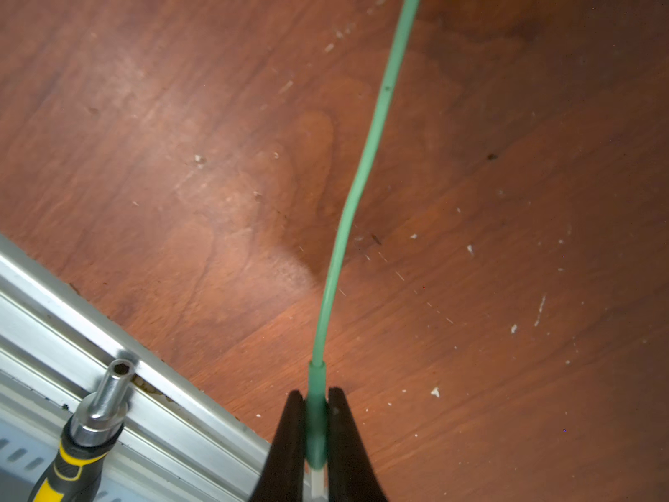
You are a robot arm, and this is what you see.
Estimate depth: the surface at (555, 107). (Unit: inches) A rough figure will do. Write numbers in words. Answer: Four inches.
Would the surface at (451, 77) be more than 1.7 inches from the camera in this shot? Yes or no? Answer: Yes.
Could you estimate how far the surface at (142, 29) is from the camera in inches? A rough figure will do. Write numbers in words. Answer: Three inches.
